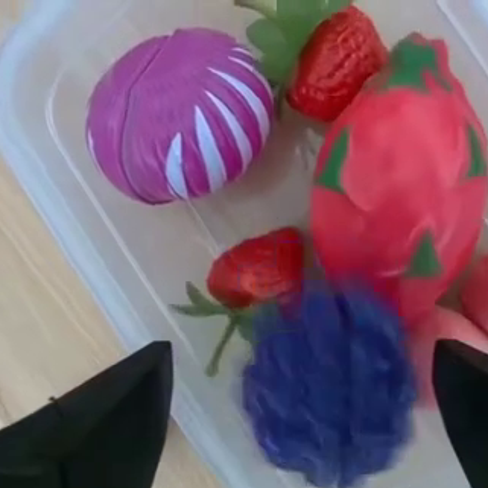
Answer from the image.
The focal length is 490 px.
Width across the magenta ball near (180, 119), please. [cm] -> Roughly 5.1 cm.
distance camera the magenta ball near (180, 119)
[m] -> It's 0.126 m away.
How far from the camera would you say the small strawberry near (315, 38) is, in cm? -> Roughly 13.3 cm.
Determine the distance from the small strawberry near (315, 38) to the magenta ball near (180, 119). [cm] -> Best guess: 4.4 cm.
